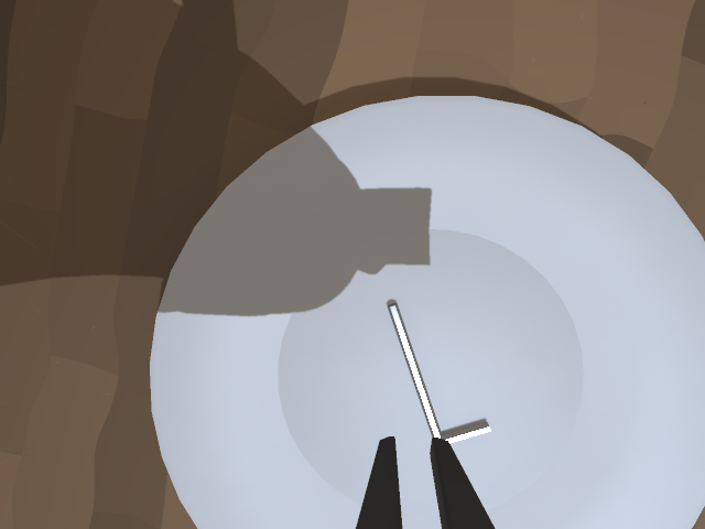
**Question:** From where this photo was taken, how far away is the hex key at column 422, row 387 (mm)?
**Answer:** The depth is 191 mm.

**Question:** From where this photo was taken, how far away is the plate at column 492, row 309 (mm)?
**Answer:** The depth is 189 mm.

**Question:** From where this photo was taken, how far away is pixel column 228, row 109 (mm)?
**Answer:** The depth is 188 mm.

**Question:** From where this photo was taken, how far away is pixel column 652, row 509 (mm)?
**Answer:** The depth is 182 mm.

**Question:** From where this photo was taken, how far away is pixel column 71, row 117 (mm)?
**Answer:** The depth is 192 mm.

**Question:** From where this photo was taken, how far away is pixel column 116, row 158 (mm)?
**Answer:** The depth is 194 mm.

